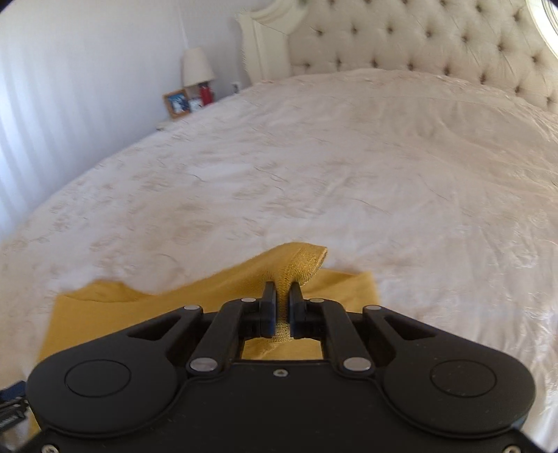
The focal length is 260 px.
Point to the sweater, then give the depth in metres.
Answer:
(139, 314), 0.258 metres

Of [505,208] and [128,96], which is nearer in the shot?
[505,208]

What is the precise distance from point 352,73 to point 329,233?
0.77 meters

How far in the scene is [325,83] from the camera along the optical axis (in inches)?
31.78

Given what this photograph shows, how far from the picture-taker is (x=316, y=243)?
31.8 cm

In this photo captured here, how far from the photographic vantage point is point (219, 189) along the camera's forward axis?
0.45m

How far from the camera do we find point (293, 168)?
0.47 meters

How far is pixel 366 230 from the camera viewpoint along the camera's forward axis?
12.78 inches

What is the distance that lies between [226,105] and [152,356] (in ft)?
3.23

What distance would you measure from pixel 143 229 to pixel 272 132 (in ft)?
1.35

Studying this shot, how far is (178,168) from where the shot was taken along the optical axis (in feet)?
1.78

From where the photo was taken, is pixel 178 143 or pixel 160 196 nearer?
pixel 160 196

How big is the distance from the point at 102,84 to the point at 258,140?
3.733ft

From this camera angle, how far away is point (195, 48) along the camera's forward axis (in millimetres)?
1176

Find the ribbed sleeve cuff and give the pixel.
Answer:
[303, 267]

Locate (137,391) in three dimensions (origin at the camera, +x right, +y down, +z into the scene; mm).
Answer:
(-32, 36, 42)

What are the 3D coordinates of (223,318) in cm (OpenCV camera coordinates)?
(-2.0, 3.0, 8.1)

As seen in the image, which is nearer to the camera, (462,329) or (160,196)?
(462,329)

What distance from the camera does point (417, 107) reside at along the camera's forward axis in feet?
1.94
